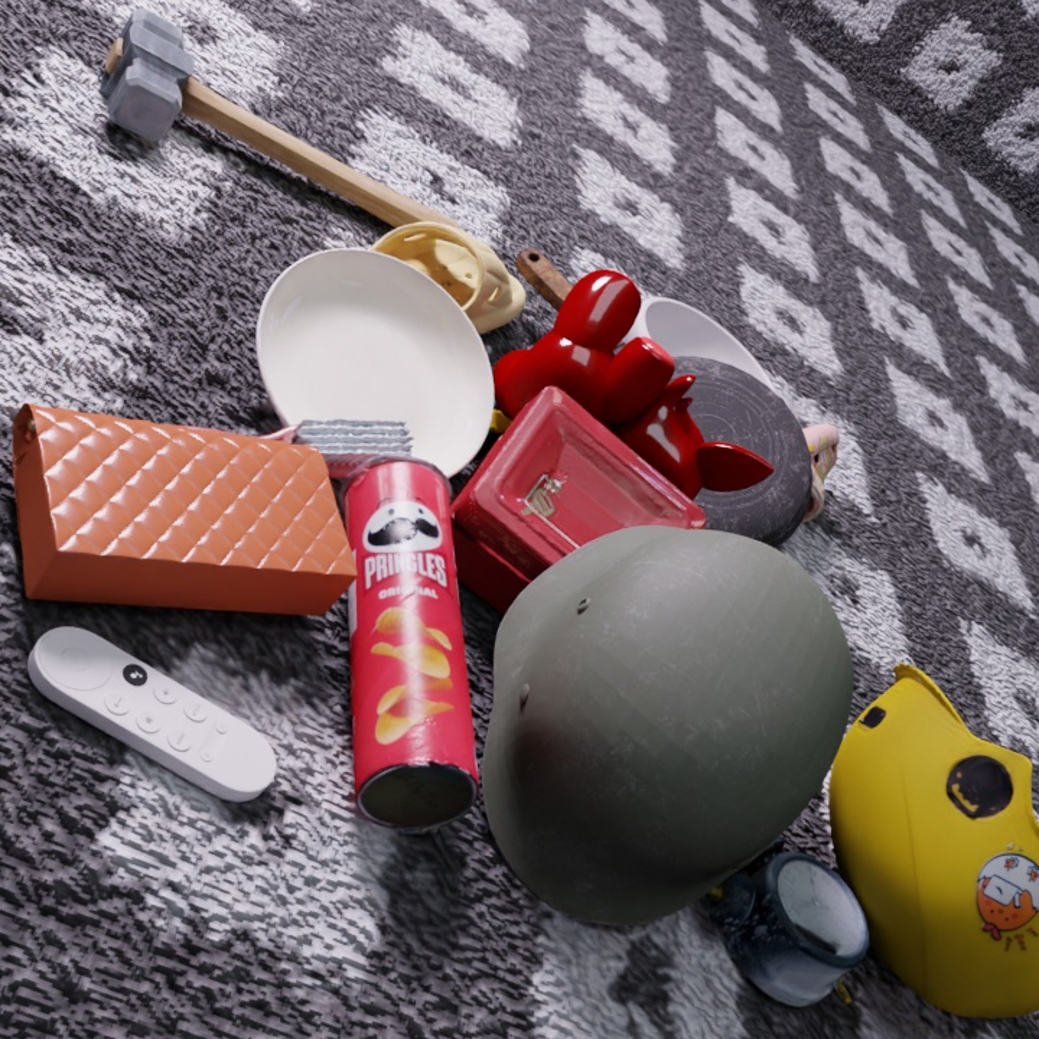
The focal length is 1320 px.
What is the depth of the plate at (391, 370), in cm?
93.5
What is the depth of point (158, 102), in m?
1.08
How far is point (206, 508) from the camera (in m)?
0.71
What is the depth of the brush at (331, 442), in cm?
84.3
